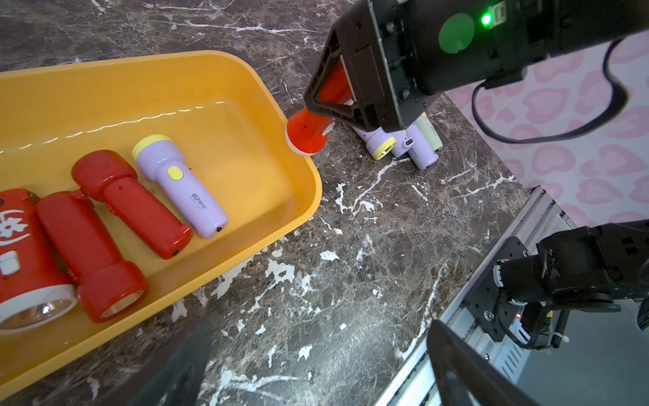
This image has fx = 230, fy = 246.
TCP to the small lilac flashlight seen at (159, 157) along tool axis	178 millimeters
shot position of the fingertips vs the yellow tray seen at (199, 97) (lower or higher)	Lower
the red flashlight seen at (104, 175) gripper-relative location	Left 209 millimeters, up 9 millimeters and forward 148 millimeters
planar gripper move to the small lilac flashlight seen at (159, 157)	Left 171 millimeters and up 17 millimeters
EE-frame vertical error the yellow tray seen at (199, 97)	Up 65 millimeters
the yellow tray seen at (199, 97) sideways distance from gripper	Left 167 millimeters
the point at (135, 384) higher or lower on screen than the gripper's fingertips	Lower
